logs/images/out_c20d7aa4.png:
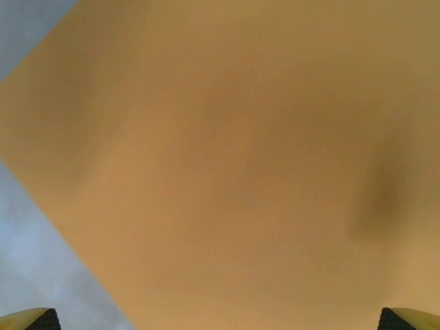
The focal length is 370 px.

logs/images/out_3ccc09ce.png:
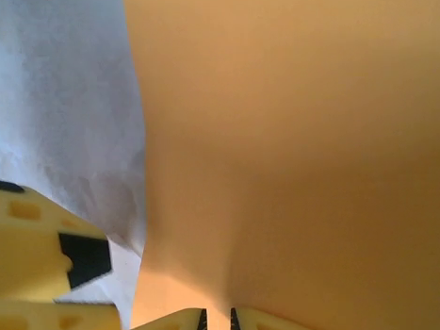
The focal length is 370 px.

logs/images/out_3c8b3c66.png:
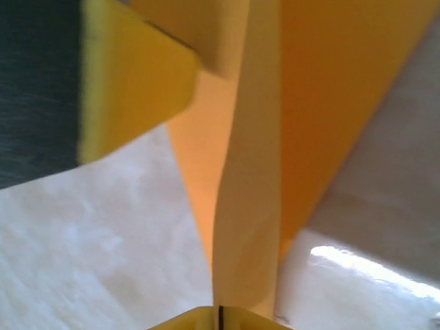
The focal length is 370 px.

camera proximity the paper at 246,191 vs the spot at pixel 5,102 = The spot at pixel 5,102
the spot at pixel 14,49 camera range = 7cm
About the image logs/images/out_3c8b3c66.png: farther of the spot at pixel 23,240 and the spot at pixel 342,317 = The spot at pixel 23,240
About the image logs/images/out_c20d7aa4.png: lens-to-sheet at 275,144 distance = 11cm
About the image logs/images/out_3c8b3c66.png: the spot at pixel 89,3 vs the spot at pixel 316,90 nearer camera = The spot at pixel 89,3
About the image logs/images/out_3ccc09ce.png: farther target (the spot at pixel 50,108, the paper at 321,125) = The spot at pixel 50,108
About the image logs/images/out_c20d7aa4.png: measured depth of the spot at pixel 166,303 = 13cm
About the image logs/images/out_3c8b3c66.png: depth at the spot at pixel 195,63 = 10cm
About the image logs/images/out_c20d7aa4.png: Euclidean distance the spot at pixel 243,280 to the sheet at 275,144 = 5cm
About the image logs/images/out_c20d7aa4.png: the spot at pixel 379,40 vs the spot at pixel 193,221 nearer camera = The spot at pixel 379,40
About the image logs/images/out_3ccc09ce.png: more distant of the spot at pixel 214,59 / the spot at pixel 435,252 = The spot at pixel 214,59
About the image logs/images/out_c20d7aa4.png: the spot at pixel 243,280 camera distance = 12cm
